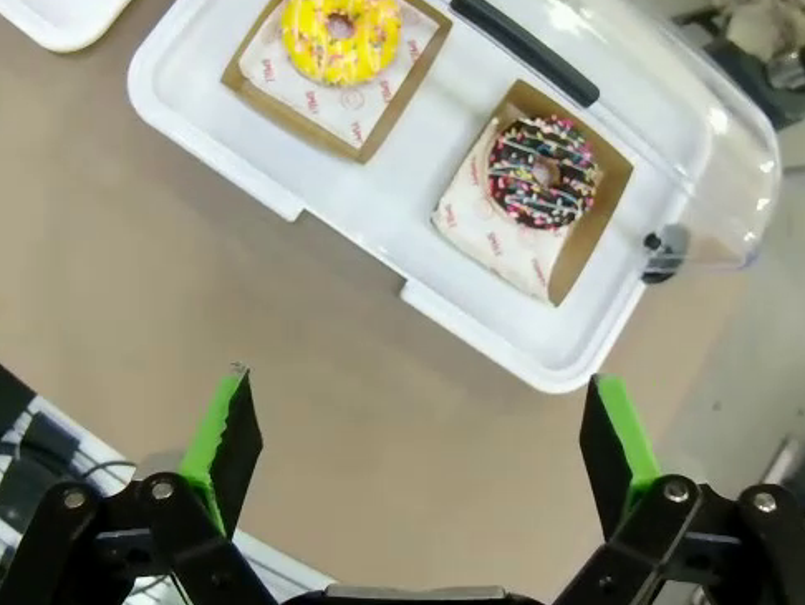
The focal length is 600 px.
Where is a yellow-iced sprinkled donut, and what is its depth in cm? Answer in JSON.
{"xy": [342, 22], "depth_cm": 46.0}
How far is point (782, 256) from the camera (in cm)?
151.3
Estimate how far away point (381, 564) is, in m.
0.469
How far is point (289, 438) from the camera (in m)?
0.460
